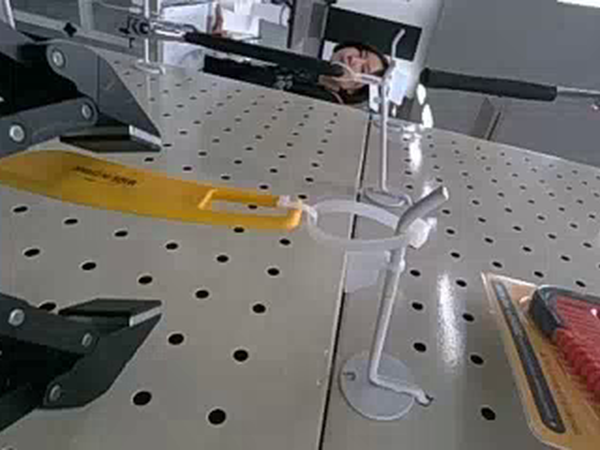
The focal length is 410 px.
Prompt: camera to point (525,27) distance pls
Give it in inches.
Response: 58.5 inches

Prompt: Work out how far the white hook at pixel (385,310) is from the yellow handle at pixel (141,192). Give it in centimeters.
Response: 9.8 centimeters

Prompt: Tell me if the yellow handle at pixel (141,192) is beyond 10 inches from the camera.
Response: no

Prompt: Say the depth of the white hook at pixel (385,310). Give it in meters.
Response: 0.158 meters

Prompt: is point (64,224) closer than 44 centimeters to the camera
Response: yes

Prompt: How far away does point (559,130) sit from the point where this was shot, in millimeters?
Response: 1653 millimeters

